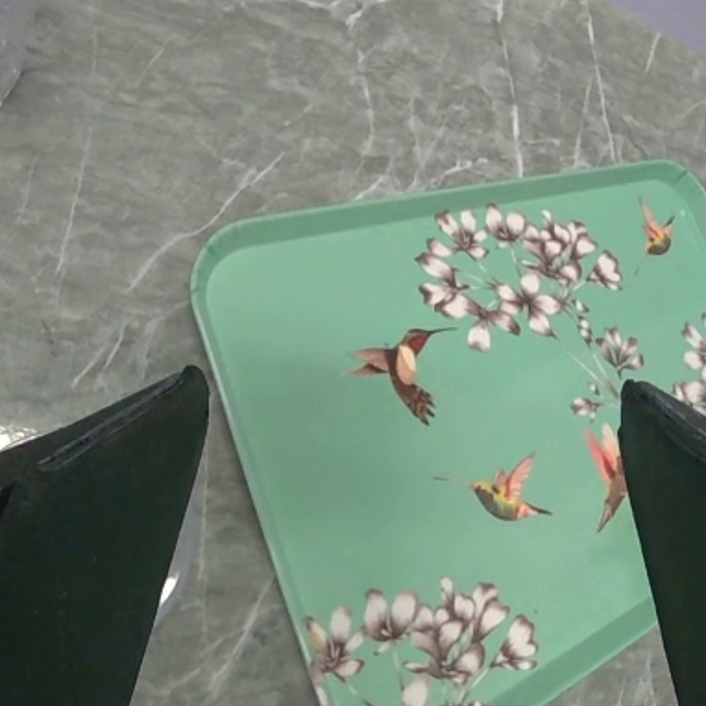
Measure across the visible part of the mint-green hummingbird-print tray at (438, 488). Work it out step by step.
Actual size: about 31.0 cm
Edge pixels: (445, 191), (598, 666)
Size in the image = sqrt((598 - 445)^2 + (666 - 191)^2) = 499 px
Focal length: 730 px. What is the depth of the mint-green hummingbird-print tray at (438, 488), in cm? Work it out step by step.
Depth = focal length * actual size / size in the image = 730 * 31.0 / 499 = 45.4 cm
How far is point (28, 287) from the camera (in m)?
0.35
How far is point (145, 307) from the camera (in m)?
0.38
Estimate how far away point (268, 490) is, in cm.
37.6
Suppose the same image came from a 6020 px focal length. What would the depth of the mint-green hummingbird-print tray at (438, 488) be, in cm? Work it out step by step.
Depth = focal length * actual size / size in the image = 6020 * 31.0 / 499 = 374.0 cm
